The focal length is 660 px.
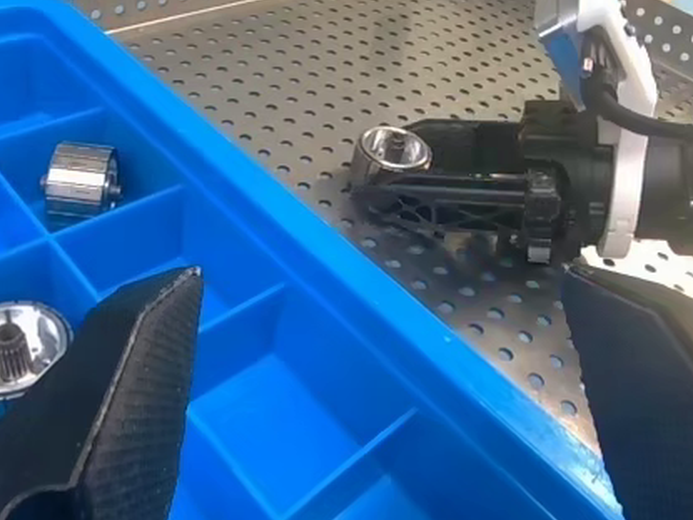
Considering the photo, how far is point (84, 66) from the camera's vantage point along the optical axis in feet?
0.815

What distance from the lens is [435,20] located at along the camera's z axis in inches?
19.42

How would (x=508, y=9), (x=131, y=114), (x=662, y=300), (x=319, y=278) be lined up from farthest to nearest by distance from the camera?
(x=508, y=9) → (x=131, y=114) → (x=319, y=278) → (x=662, y=300)

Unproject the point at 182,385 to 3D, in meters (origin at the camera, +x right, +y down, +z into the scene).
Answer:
(-0.023, 0.018, 0.094)

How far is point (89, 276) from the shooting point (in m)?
0.223

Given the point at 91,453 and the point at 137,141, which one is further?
the point at 137,141

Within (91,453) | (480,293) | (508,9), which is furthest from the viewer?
(508,9)

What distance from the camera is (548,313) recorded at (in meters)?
0.288

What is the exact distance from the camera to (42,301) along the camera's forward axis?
0.210 m

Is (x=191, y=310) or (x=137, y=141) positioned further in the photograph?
(x=137, y=141)

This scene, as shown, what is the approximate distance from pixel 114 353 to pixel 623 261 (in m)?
0.299

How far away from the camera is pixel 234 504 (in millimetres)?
167

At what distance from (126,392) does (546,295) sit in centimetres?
25.1

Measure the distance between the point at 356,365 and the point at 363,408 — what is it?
1.5 cm

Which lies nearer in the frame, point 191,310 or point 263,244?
point 191,310

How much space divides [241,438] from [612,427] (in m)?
0.135

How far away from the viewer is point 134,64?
24.5 centimetres

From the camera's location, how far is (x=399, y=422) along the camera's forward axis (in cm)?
17.9

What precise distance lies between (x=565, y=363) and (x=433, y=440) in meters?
0.108

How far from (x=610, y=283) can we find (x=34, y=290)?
0.177 m

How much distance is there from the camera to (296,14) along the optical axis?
0.464m

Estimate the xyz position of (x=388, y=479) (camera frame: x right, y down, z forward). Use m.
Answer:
(0.012, 0.066, 0.201)

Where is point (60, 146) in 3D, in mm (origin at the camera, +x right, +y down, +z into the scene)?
(-104, -42, 232)
